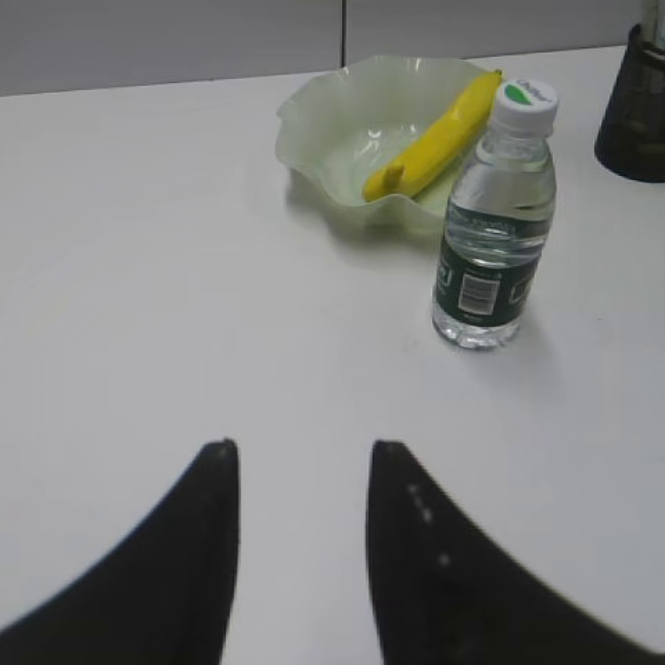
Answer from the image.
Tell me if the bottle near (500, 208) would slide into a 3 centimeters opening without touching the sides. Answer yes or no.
No
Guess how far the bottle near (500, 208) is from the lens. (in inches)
Approx. 14.4 inches
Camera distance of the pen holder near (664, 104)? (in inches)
Approx. 20.2 inches
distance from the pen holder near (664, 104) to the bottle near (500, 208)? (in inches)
Approx. 9.6 inches
